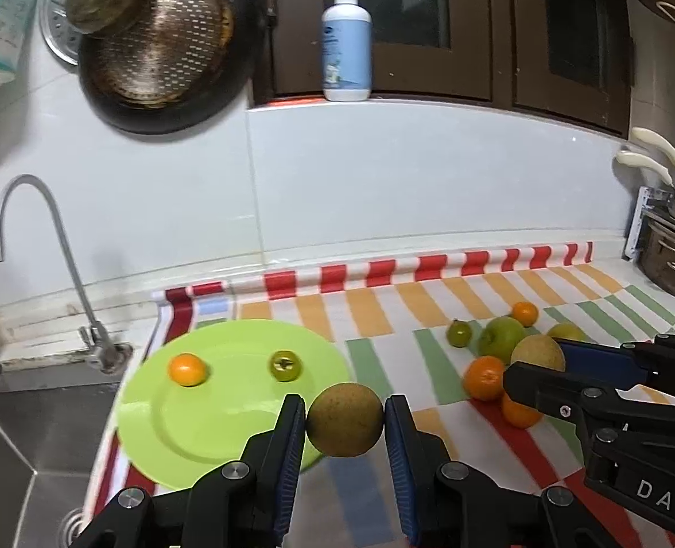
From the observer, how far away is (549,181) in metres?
0.49

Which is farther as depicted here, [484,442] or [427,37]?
[427,37]

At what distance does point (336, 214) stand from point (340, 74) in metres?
0.18

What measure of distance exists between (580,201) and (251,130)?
1.818ft

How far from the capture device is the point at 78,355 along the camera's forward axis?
38.6 cm

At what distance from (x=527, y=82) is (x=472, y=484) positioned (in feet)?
2.07

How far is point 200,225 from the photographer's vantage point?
427 millimetres

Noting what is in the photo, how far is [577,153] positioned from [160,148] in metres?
0.63

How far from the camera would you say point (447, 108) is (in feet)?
1.37

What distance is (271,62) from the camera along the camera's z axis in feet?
1.36

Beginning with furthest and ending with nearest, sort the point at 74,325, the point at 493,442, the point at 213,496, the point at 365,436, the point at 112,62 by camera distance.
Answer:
the point at 74,325, the point at 112,62, the point at 493,442, the point at 365,436, the point at 213,496

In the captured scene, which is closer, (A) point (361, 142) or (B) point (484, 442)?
(B) point (484, 442)

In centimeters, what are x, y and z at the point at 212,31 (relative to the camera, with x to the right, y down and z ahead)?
(-12.9, -25.8, 28.9)

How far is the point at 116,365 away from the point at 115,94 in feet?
1.06

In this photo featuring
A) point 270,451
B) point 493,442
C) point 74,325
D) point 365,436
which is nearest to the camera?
point 270,451

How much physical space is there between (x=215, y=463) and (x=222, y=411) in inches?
2.43

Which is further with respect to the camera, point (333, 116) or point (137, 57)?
point (333, 116)

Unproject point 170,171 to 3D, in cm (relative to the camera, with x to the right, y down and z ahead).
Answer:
(-20.4, -13.1, 38.9)

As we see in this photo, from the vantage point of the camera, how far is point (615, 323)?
380 mm

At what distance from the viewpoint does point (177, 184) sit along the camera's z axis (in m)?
0.40

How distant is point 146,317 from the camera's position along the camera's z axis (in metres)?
0.44

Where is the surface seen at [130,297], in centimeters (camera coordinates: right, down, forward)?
(-28.9, 2.5, 43.3)

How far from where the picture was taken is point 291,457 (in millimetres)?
84
